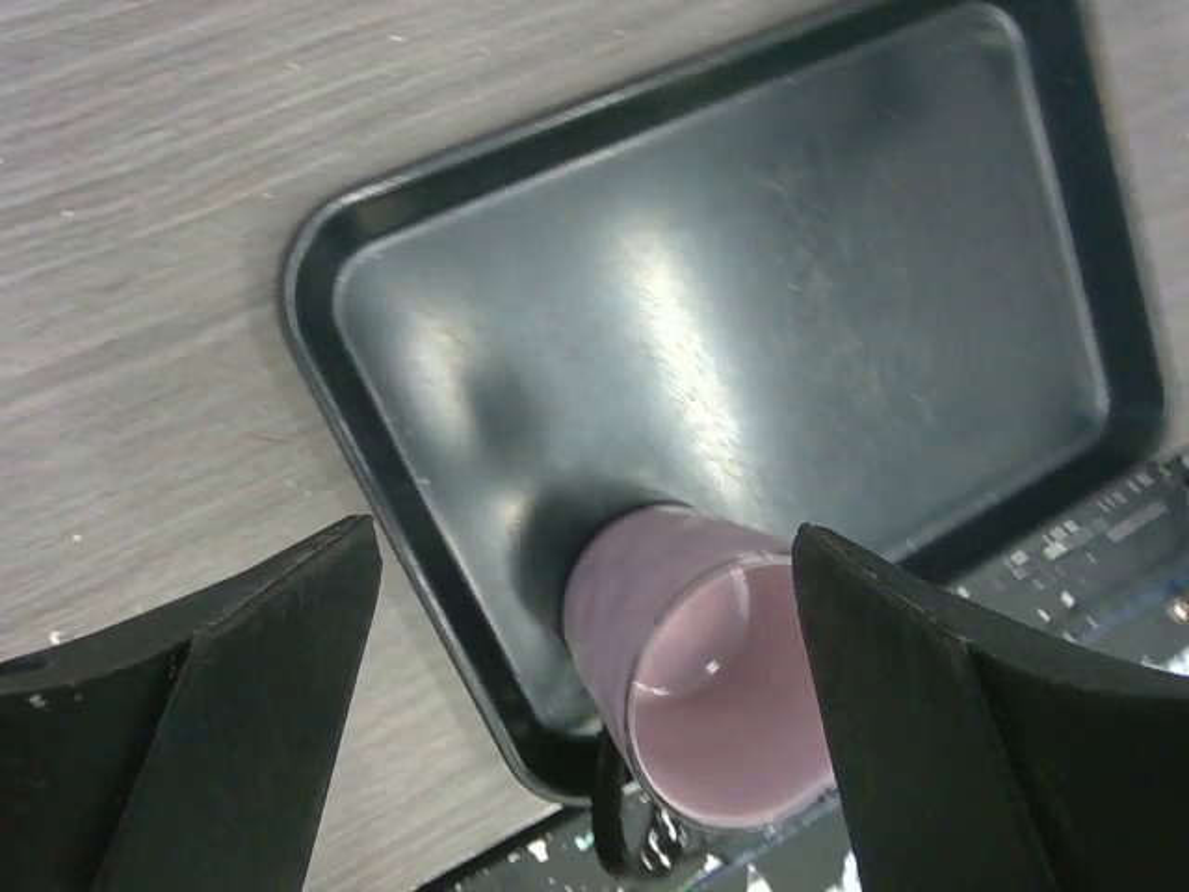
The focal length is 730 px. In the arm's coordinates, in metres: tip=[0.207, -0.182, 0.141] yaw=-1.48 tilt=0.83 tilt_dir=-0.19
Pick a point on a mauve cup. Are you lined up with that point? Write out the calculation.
Mauve cup: at (708, 621)
Spot straight below the gripper: (486, 464)
Gap right in the image ≈ 0.087 m
Gap up in the image ≈ -0.065 m
Image right, in the arm's axes = (cos(yaw), sin(yaw)) = (cos(-1.48), sin(-1.48)) = (0.091, -0.996)
Image up, in the arm's axes = (-sin(yaw), cos(yaw)) = (0.996, 0.091)
Move = gap right · image right + gap up · image up = 0.087 · (0.091, -0.996) + (-0.065) · (0.996, 0.091) = (-0.057, -0.093) m
New position = tip + move = (0.207, -0.182) + (-0.057, -0.093) = (0.150, -0.275) m
Length of the move = √((-0.057)² + (-0.093)²) = 0.109 m
Lined up (within 0.02 m)? 0.109 ≥ 0.02, so no
